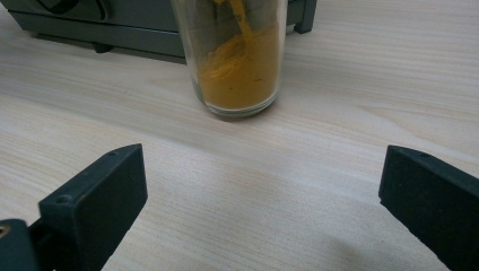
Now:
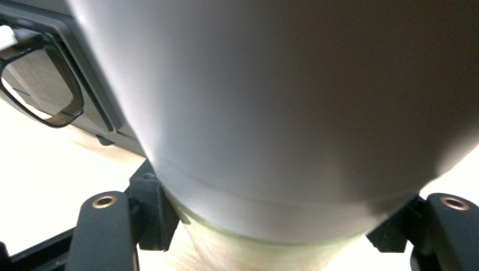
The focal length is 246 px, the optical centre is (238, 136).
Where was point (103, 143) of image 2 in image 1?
[99, 51]
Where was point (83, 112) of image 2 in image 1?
[78, 1]
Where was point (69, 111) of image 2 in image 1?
[63, 3]
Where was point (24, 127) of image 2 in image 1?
[23, 49]
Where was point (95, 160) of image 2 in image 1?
[93, 64]
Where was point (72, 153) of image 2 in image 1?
[71, 61]
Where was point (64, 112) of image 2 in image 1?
[59, 5]
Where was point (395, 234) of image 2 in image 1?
out of view
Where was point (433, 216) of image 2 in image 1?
out of view
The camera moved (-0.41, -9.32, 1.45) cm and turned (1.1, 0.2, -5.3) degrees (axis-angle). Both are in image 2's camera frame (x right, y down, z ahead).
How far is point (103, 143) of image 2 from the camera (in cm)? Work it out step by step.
Match in image 1: (99, 51)
Lens distortion: small
Without the rotation = (99, 51) rotated by (-1.1, -0.2, 5.3) degrees = (107, 44)
Disparity in y = 44 − 143 = -99 px
Pixels from centre = 44 − 136 = -92 px
Depth = (focal length × move down − pixels from centre × move ahead) ÷ disparity = (246 × (-9.32) − (-92) × 1.45) ÷ (-99) = (-2292.72 − (-133.4)) ÷ (-99) = -2159.32 ÷ (-99) = 21.8 cm
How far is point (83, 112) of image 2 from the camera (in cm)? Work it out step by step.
Match in image 1: (78, 1)
Lens distortion: small
Without the rotation = (78, 1) rotated by (-1.1, -0.2, 5.3) degrees = (91, -7)
Disparity in y = -7 − 112 = -119 px
Pixels from centre = -7 − 136 = -143 px
Depth = (focal length × move down − pixels from centre × move ahead) ÷ disparity = (246 × (-9.32) − (-143) × 1.45) ÷ (-119) = (-2292.72 − (-207.35)) ÷ (-119) = -2085.37 ÷ (-119) = 17.5 cm
